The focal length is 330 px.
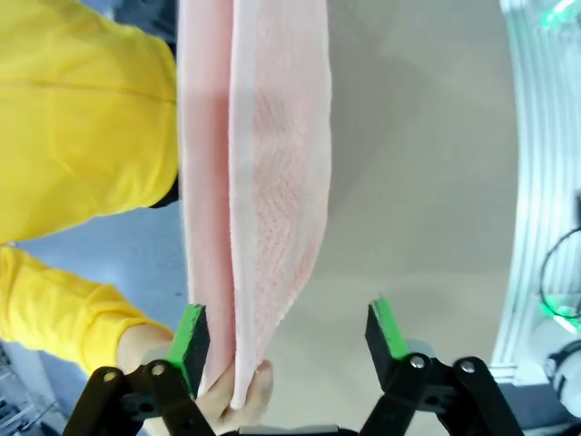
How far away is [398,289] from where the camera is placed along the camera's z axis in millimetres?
522

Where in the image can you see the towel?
[263, 182]

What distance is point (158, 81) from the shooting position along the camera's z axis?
528 mm

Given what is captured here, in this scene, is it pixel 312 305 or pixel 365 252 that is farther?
pixel 312 305

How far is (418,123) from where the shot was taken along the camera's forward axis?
1.541ft

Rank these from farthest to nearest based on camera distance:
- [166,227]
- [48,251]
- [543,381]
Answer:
1. [48,251]
2. [166,227]
3. [543,381]

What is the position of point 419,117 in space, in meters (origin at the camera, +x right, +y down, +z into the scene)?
(0.202, -0.164, 0.468)

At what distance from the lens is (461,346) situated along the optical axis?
506mm

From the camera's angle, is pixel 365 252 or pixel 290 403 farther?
pixel 290 403

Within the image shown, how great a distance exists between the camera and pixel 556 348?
0.48 m

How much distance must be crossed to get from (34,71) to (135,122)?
208 millimetres

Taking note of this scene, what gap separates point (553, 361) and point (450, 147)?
48.5 centimetres

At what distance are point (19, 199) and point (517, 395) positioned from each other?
219.7cm

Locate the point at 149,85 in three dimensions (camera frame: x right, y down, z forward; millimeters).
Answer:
(-245, -240, 507)

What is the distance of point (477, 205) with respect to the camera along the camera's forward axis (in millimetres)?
464

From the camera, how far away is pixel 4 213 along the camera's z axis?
0.32 meters

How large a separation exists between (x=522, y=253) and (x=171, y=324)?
1.77 m

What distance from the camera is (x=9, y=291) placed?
12.99 inches
